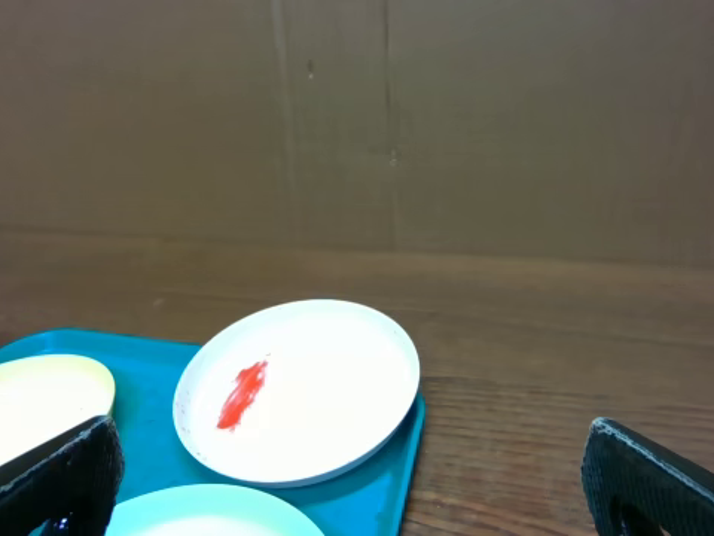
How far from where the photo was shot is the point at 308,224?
2.213 feet

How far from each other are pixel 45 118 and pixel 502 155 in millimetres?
701

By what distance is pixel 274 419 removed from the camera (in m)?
0.356

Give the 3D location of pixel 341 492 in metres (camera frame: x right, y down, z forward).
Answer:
(-0.010, 0.140, 0.301)

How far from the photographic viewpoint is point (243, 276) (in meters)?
0.623

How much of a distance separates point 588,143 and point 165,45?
1.761 feet

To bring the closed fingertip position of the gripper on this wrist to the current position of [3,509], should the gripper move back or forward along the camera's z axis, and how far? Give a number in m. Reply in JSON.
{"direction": "back", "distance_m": 0.031}

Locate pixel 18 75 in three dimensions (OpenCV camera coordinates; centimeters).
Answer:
(-52.7, -30.0, 73.6)

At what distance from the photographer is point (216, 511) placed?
28.3 centimetres

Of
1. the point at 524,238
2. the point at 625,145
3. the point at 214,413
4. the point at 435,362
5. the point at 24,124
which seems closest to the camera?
the point at 214,413

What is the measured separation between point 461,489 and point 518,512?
3.5cm

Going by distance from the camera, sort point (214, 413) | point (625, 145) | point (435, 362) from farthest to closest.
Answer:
point (625, 145)
point (435, 362)
point (214, 413)

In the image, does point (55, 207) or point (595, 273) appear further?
point (55, 207)

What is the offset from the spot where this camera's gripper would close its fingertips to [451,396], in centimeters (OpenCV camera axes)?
(7.6, 6.7, 28.8)

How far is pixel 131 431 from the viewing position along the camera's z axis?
1.205ft

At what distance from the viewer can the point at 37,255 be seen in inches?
29.45

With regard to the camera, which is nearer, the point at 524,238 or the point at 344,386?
the point at 344,386

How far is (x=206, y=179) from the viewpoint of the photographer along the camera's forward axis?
701 mm

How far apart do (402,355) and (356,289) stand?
0.629ft

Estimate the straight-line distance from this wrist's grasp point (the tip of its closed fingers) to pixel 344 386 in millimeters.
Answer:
290

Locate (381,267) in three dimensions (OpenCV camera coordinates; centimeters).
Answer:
(3.1, -0.1, 61.4)

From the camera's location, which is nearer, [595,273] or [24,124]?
[595,273]

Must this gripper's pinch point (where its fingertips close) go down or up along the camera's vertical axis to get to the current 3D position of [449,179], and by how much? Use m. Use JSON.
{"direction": "up", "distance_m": 0.141}

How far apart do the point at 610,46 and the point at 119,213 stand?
723 millimetres

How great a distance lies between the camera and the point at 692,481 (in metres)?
0.067

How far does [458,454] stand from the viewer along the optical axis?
0.329 metres

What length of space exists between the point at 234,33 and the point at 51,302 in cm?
40.3
